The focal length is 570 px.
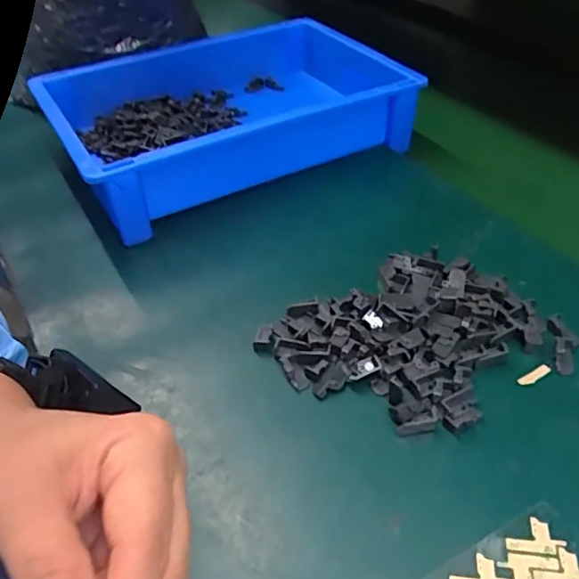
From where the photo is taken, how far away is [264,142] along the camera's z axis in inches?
18.05

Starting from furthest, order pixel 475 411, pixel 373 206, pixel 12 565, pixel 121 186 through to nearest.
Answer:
pixel 373 206 > pixel 121 186 > pixel 475 411 > pixel 12 565

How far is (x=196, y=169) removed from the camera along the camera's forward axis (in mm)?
446

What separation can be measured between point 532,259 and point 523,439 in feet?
0.502

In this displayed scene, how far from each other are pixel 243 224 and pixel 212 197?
35 mm

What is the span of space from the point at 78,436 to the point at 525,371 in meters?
0.257

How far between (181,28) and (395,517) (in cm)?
52.5

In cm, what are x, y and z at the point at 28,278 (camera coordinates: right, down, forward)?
(-20.2, -0.9, 44.2)

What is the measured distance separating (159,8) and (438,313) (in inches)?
16.46

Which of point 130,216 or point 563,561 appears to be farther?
point 130,216

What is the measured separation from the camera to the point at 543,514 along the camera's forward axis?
0.915ft

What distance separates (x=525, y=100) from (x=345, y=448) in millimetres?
650

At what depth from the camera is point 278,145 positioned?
46.3 centimetres

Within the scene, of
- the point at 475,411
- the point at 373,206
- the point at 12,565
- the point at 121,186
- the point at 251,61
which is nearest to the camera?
the point at 12,565

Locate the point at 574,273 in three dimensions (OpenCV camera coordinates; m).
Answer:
(0.198, -0.011, 0.397)

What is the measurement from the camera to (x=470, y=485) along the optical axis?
11.54 inches

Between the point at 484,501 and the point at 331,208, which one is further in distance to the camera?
the point at 331,208

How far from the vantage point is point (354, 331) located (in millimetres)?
353

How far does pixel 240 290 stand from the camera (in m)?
0.422

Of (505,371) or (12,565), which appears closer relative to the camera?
(12,565)

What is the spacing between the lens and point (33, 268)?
17.74 inches

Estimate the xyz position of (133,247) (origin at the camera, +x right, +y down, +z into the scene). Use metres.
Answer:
(-0.123, -0.033, 0.451)

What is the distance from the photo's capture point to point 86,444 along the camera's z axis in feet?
0.625
